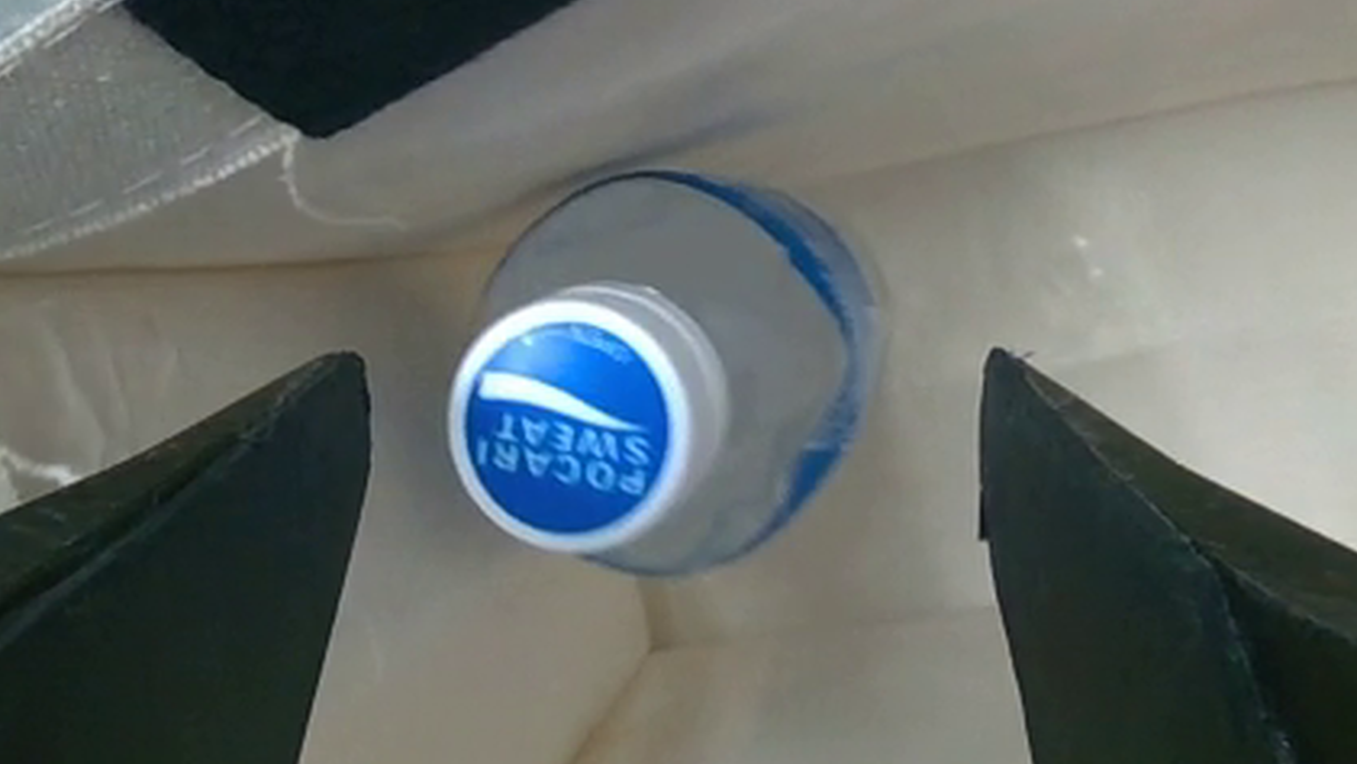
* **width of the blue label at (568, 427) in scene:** 0.024 m
